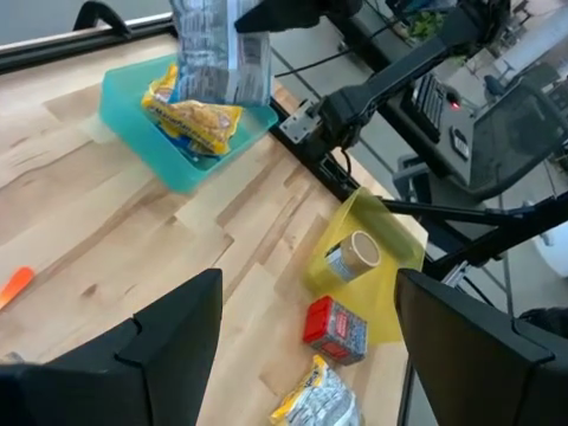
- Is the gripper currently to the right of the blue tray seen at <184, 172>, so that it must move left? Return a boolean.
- true
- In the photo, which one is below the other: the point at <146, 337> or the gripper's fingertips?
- the point at <146, 337>
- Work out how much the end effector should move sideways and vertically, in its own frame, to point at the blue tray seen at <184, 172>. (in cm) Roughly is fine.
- left by 14 cm / down by 6 cm
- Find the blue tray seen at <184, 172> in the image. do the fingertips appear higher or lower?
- lower
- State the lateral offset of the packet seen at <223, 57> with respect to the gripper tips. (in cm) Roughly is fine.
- left by 7 cm
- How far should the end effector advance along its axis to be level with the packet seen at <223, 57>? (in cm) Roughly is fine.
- approximately 32 cm
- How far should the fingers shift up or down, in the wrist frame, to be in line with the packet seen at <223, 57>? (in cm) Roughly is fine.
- up by 7 cm
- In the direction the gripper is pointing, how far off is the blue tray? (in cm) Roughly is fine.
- approximately 41 cm
